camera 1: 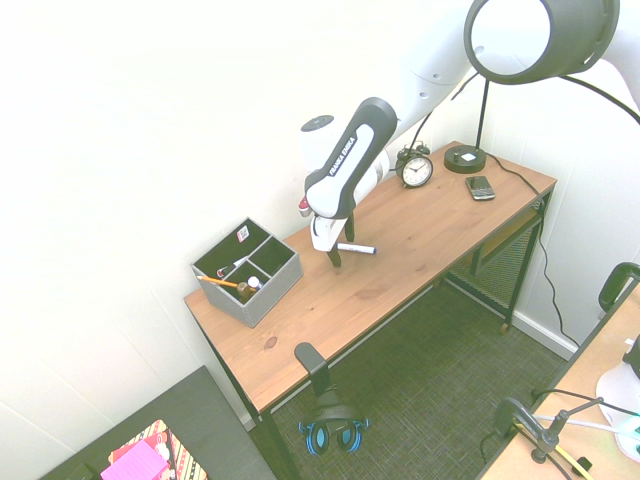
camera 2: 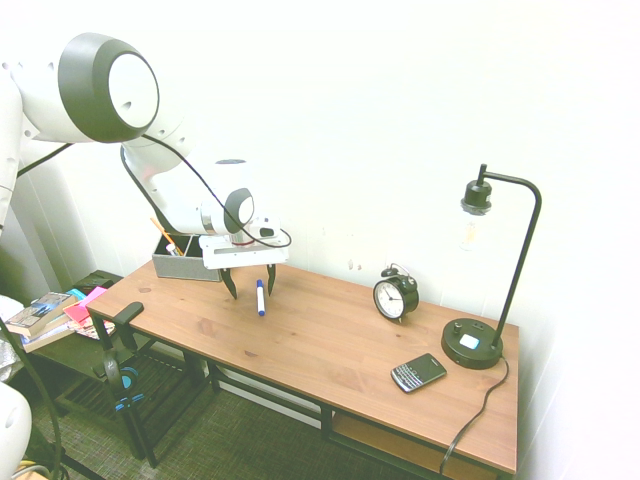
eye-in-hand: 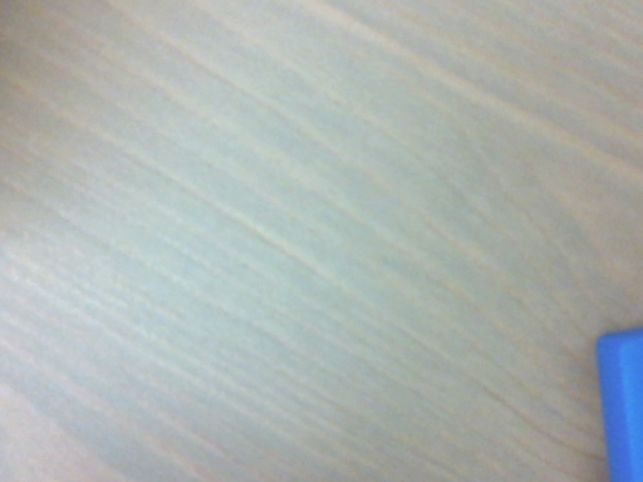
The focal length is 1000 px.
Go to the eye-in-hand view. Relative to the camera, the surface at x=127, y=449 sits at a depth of 0.152 m.
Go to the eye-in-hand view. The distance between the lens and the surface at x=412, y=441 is 0.153 m.
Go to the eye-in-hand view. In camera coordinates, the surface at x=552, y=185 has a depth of 0.154 m.
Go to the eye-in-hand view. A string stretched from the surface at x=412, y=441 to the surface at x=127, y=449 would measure 0.043 m.
